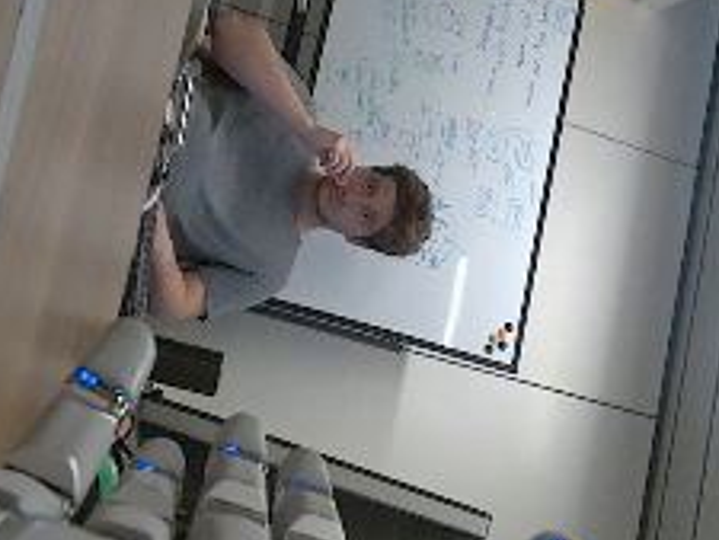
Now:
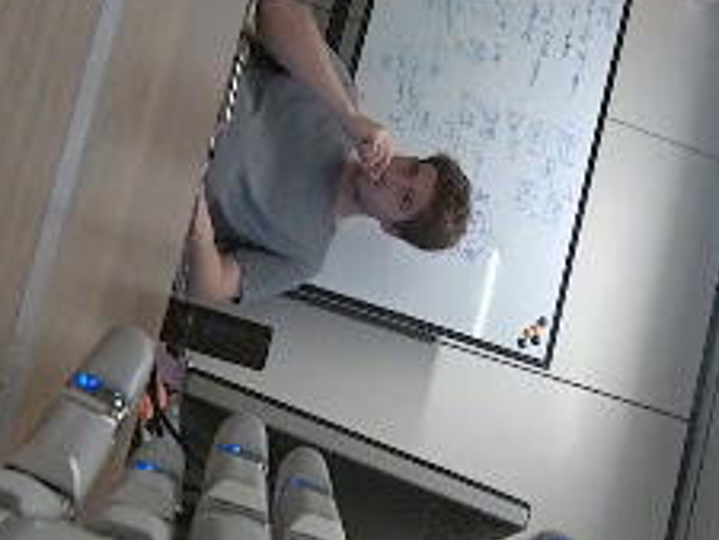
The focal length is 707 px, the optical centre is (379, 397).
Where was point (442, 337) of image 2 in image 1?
[412, 346]
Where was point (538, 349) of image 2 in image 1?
[505, 354]
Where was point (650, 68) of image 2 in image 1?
[604, 74]
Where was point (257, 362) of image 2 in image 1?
[207, 388]
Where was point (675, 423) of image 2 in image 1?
[643, 422]
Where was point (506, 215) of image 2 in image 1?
[468, 223]
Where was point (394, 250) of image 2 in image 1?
[359, 261]
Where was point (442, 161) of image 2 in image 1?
[401, 171]
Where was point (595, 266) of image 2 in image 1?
[559, 270]
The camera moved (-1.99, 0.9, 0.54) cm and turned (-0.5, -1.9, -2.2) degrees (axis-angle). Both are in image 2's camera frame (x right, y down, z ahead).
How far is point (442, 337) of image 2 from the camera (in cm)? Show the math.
Match in image 1: (412, 346)
Lens distortion: small
With the camera's turn undone = (412, 346) rotated by (0.5, 1.9, 2.2) degrees = (438, 341)
Shift in x = 438 − 442 = -4 px, too small to triangulate
Depth ≈ 208.3 cm
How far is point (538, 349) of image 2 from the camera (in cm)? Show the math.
Match in image 1: (505, 354)
Lens distortion: small
With the camera's turn undone = (505, 354) rotated by (0.5, 1.9, 2.2) degrees = (531, 353)
Shift in x = 531 − 538 = -7 px, too small to triangulate
Depth ≈ 212.7 cm
